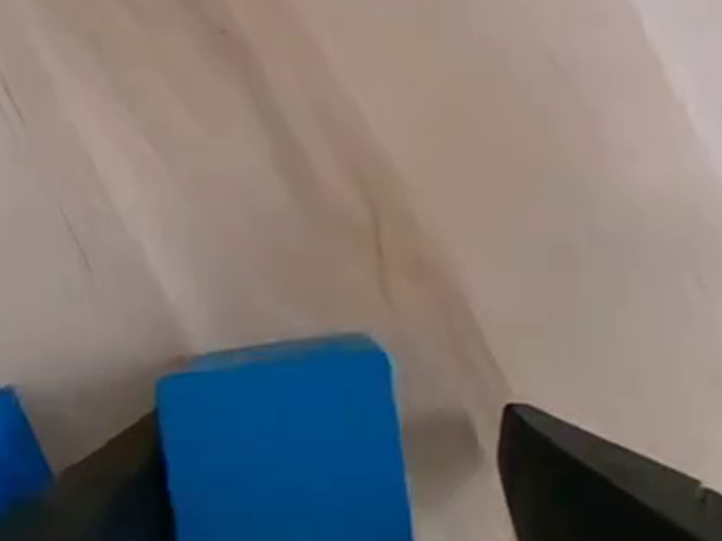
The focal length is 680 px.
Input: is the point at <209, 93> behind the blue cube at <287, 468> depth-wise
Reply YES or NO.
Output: YES.
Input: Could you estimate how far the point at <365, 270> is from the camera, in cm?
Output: 11.5 cm.
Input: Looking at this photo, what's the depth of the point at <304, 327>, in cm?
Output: 11.4 cm.
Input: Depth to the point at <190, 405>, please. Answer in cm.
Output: 8.3 cm.
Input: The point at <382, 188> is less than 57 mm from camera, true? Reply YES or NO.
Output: NO.
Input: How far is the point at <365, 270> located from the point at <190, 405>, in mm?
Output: 42 mm.
